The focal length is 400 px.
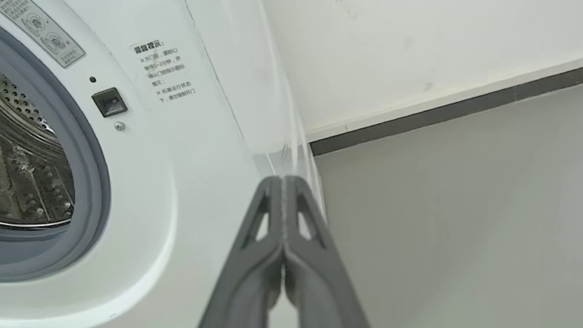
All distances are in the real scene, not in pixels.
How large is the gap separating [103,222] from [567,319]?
604mm

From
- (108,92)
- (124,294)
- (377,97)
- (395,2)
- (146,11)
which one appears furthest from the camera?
(377,97)

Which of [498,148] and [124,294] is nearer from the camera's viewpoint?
[124,294]

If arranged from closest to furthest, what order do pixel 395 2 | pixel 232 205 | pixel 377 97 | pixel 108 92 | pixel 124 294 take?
pixel 108 92 < pixel 232 205 < pixel 124 294 < pixel 395 2 < pixel 377 97

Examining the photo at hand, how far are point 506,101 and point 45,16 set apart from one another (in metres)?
0.978

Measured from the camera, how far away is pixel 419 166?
2.975ft

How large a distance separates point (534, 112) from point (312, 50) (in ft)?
1.718

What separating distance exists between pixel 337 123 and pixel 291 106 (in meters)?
0.253

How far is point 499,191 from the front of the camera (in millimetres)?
774

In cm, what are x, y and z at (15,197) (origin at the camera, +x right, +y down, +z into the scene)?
(-49.3, 5.8, 69.4)

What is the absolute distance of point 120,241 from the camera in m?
0.430

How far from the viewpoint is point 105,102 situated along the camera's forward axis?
337 mm

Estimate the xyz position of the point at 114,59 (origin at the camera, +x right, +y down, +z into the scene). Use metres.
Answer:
(-0.141, -0.083, 0.314)

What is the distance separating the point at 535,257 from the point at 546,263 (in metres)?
0.018

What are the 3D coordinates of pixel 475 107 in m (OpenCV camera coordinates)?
(0.442, -0.138, 0.985)

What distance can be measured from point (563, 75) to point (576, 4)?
6.18 inches

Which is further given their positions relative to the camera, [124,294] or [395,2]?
[395,2]

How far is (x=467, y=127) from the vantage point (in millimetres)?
960

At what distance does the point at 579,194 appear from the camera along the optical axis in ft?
2.325

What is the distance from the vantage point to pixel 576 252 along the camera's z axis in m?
0.622

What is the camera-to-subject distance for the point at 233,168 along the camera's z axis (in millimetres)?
354

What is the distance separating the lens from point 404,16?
87.4 centimetres

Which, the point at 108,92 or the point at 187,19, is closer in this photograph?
the point at 187,19
